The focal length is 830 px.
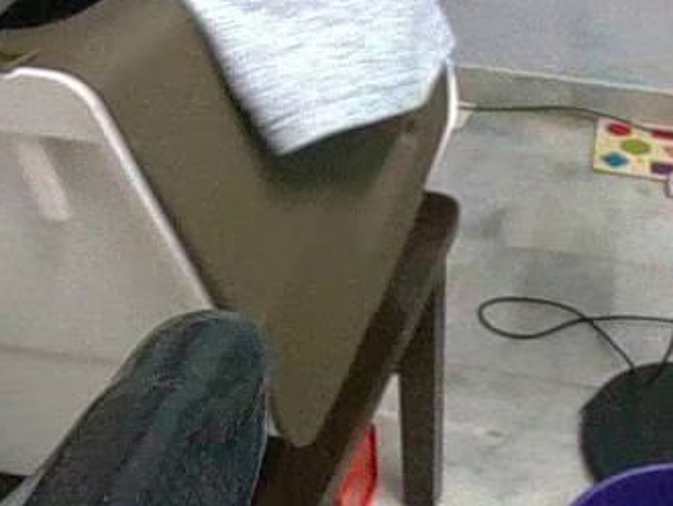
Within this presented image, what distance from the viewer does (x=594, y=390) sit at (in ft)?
3.54

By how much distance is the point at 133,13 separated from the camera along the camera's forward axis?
1.003 feet

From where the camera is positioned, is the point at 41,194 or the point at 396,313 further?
the point at 396,313

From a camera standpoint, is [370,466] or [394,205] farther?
[370,466]

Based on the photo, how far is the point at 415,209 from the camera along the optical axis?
20.72 inches

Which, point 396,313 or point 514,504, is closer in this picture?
point 396,313

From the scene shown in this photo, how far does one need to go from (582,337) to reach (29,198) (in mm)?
979

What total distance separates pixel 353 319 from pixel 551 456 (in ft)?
2.22

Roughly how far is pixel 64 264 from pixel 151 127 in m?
0.07

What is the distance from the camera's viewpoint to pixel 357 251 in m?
0.42

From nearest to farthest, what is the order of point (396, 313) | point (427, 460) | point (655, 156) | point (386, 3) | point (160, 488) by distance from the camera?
1. point (160, 488)
2. point (386, 3)
3. point (396, 313)
4. point (427, 460)
5. point (655, 156)

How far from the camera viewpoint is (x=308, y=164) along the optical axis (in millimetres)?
374

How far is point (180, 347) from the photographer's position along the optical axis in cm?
8.9

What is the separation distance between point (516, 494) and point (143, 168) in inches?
31.45

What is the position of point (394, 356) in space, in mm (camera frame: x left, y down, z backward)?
(-42, 75, -587)

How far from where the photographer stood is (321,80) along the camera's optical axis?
337 mm

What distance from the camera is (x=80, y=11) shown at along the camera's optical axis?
338 millimetres

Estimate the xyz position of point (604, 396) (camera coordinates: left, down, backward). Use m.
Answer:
(-0.357, 0.193, -1.052)

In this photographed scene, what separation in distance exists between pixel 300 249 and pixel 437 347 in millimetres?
472

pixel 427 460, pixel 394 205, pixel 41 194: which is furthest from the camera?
pixel 427 460

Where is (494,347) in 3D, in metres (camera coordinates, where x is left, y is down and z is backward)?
(-0.225, 0.138, -1.150)

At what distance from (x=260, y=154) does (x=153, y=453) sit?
0.28 meters

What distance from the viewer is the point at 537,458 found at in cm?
100.1
